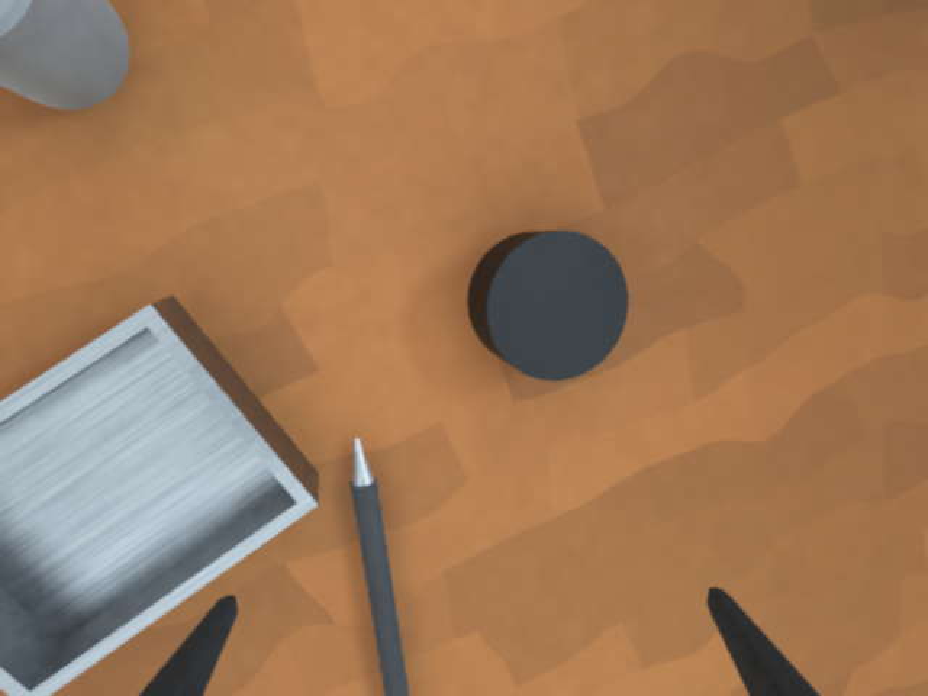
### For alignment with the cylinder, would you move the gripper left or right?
left

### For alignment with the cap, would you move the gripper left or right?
right

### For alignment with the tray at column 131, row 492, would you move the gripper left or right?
left

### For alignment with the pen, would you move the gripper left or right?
left

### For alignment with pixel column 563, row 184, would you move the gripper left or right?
right

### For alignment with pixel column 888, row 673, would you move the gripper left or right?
right

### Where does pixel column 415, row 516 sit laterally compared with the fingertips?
left 0.7 inches

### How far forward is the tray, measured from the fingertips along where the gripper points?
2.7 inches

